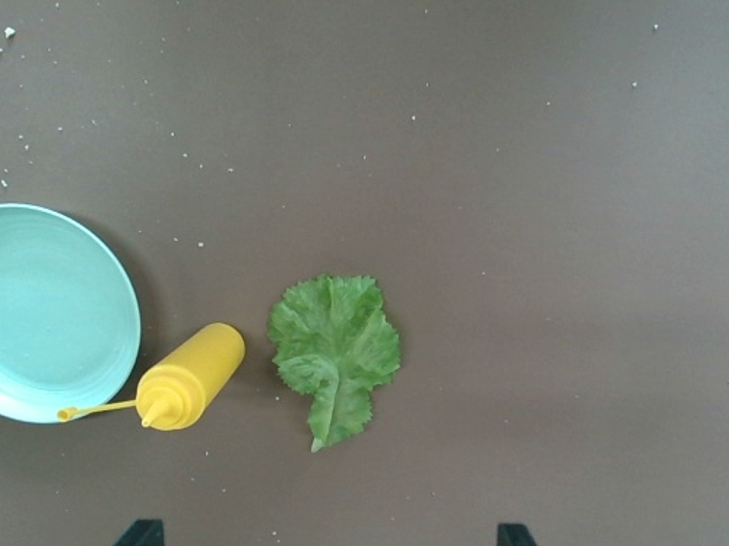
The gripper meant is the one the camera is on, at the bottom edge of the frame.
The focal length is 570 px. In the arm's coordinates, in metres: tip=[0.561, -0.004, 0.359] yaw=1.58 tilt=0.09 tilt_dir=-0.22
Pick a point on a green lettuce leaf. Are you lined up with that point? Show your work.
Green lettuce leaf: at (332, 335)
Going straight down, the gripper lands at: (365, 317)
Offset right in the image ~ -0.030 m
Offset up in the image ~ -0.016 m
Image right, in the arm's axes = (cos(yaw), sin(yaw)) = (cos(1.58), sin(1.58)) = (-0.009, 1.000)
Image up, in the arm's axes = (-sin(yaw), cos(yaw)) = (-1.000, -0.009)
Move = offset right * image right + offset up * image up = -0.030 * (-0.009, 1.000) + (-0.016) * (-1.000, -0.009) = (0.016, -0.030) m
Target = tip + move = (0.561, -0.004) + (0.016, -0.030) = (0.577, -0.034) m
Length of the move = sqrt(0.016**2 + (-0.030)**2) = 0.034 m
Lined up (within 0.02 m)? 0.034 >= 0.02, so no
